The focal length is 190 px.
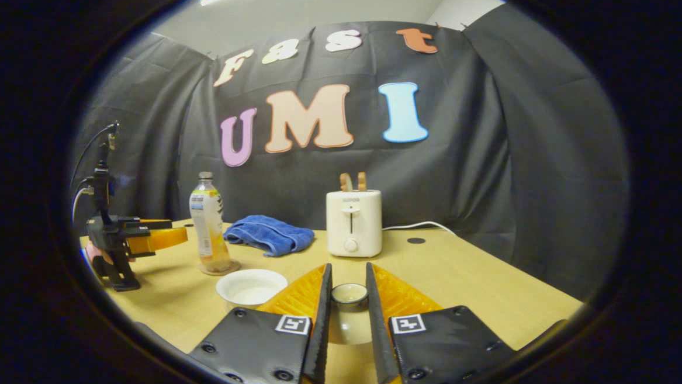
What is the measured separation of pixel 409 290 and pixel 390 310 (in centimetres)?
2.4

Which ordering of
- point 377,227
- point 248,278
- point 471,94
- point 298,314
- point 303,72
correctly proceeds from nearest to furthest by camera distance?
point 298,314 < point 248,278 < point 377,227 < point 471,94 < point 303,72

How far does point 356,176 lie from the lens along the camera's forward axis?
0.743 metres

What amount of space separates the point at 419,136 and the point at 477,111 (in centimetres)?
31.1

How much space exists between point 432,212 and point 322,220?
0.457 meters

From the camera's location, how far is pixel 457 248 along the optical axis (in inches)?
16.93

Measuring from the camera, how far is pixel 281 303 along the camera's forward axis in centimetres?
8.2

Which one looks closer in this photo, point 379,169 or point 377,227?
point 377,227

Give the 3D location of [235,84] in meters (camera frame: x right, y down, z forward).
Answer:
(-0.663, -0.737, 0.839)

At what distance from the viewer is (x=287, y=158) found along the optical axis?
795 millimetres

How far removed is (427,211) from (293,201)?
565 mm

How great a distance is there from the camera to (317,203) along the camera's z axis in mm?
790

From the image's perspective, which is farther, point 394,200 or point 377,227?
point 394,200

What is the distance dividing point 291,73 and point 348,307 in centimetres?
103.2

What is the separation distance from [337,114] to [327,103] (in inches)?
3.14

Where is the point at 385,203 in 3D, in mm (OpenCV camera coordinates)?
(172, 52, 712)

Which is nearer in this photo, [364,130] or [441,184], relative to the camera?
[441,184]

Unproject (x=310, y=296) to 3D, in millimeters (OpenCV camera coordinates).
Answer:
(-18, 69, 92)

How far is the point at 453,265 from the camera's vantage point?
327 millimetres

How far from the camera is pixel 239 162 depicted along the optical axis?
854 mm

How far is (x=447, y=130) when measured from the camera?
0.614 meters

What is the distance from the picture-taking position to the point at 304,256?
0.461m

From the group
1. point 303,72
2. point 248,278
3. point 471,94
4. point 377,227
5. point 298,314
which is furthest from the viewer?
point 303,72
